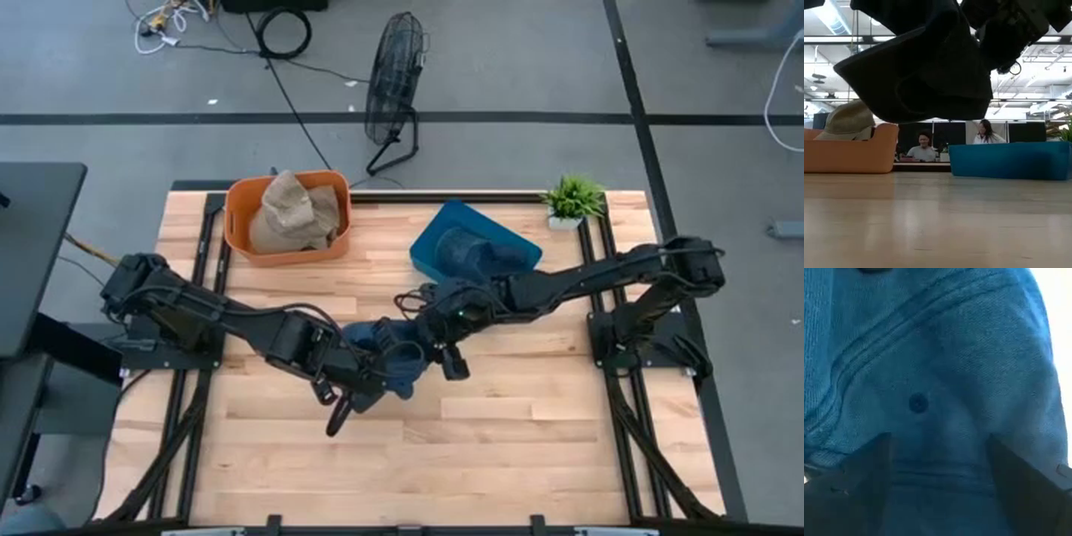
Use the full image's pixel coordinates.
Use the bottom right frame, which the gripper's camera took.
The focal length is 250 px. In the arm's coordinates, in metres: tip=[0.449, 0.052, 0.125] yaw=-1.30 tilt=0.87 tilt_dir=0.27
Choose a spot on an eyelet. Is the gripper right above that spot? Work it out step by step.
Eyelet: at (917, 403)
Where the gripper would land: (943, 444)
Offset right in the image ≈ -0.011 m
Offset up in the image ≈ 0.017 m
Image right, in the arm's axes = (cos(yaw), sin(yaw)) = (cos(-1.30), sin(-1.30)) = (0.267, -0.964)
Image up, in the arm's axes = (-sin(yaw), cos(yaw)) = (0.964, 0.267)
Move = offset right × image right + offset up × image up = -0.011 × (0.267, -0.964) + 0.017 × (0.964, 0.267) = (0.013, 0.015) m
Goal = tip + move = (0.449, 0.052) + (0.013, 0.015) = (0.462, 0.067) m
Length of the move = √(0.013² + 0.015²) = 0.01985 m
Lined up (within 0.02 m)? 0.01985 < 0.02, so yes
